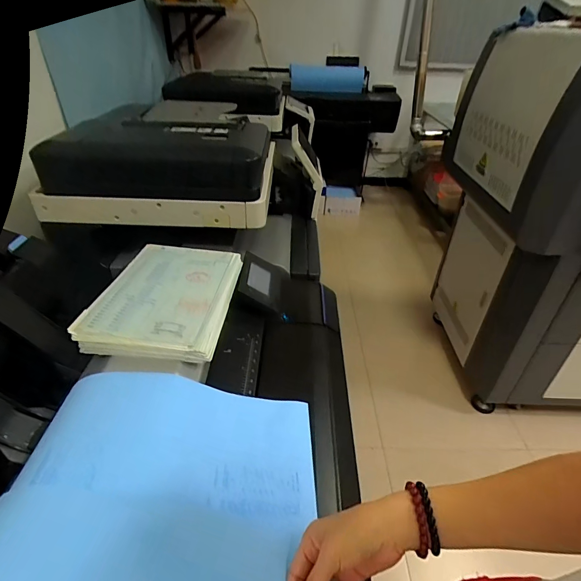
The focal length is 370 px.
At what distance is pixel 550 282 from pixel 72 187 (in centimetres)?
147.4

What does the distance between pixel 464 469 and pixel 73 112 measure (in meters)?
2.014

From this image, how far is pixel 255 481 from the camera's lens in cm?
51.2

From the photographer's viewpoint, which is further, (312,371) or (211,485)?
(312,371)

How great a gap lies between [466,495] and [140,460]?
0.377 m

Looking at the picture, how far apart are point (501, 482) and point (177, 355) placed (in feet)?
1.500

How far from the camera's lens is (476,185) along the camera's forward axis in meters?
1.452

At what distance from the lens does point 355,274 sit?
2202 millimetres

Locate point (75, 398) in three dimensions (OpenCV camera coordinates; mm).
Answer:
(-307, 154, 534)

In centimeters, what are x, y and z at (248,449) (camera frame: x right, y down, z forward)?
(-6.1, 23.1, 54.1)

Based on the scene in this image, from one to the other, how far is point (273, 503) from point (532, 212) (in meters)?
1.176

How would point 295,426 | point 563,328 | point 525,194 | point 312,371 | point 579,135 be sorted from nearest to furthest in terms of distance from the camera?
point 295,426 < point 312,371 < point 579,135 < point 525,194 < point 563,328

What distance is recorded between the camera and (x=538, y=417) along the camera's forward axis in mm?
1659

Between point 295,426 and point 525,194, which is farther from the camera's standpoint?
point 525,194

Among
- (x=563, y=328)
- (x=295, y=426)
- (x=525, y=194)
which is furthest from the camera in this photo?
(x=563, y=328)

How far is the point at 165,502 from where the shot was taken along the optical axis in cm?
44.0

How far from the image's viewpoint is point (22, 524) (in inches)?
15.56

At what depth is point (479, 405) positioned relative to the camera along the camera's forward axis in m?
1.713

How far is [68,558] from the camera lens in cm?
36.6

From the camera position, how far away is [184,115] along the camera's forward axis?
1.328 m

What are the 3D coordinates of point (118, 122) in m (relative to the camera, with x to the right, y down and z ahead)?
(-0.556, -0.543, 1.207)

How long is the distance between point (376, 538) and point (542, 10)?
150.3 cm

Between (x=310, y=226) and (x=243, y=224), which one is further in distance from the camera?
(x=310, y=226)
